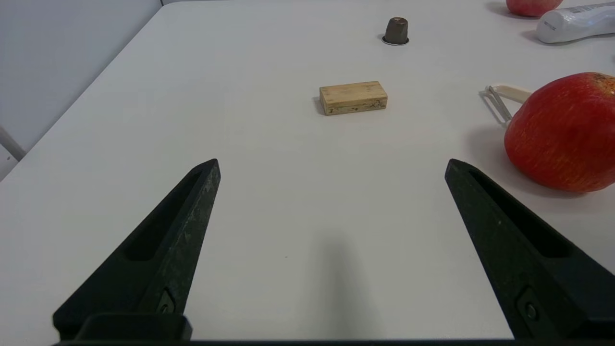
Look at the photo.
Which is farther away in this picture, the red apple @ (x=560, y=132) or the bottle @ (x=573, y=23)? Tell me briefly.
The bottle is the more distant one.
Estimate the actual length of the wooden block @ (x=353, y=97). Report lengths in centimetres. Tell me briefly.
6 cm.
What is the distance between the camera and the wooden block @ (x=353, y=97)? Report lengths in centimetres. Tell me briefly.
The depth is 29 cm.
